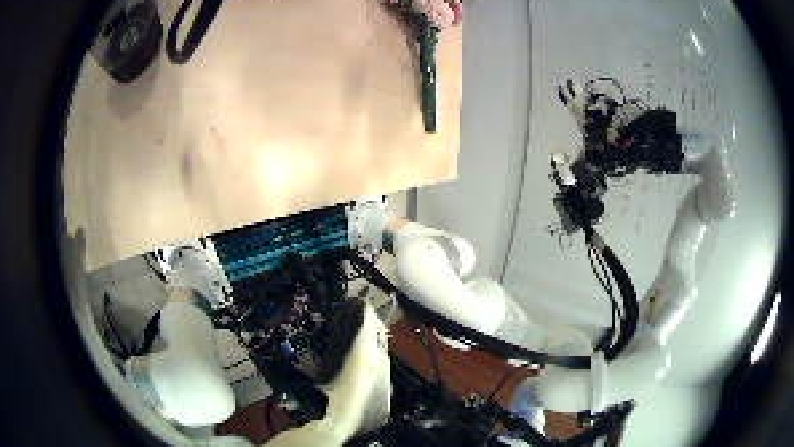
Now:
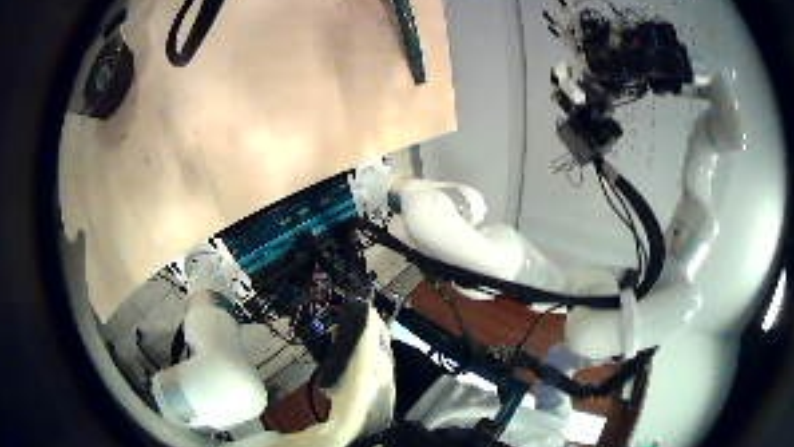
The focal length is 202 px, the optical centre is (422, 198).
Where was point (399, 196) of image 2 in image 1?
[393, 237]
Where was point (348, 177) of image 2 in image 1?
[346, 209]
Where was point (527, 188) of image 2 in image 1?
[516, 244]
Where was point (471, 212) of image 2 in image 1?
[461, 264]
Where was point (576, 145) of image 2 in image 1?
[565, 218]
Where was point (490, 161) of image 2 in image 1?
[483, 213]
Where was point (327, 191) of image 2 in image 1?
[323, 218]
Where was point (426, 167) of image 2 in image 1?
[421, 211]
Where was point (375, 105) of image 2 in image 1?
[384, 146]
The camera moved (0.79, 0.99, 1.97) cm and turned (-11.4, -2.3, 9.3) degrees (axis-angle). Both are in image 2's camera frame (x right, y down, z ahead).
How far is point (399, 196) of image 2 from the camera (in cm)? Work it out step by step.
In image 1: (393, 237)
Lens distortion: small
Corrected for the turn = (393, 237) rotated by (11.4, 2.3, -9.3) degrees = (405, 200)
Shift in x = 405 - 399 = 6 px, too small to triangulate
Depth by eye ~ 42.6 cm
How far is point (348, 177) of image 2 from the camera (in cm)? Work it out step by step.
In image 1: (346, 209)
Lens distortion: small
Corrected for the turn = (346, 209) rotated by (11.4, 2.3, -9.3) degrees = (354, 180)
Shift in x = 354 - 348 = 6 px, too small to triangulate
Depth by eye ~ 49.0 cm
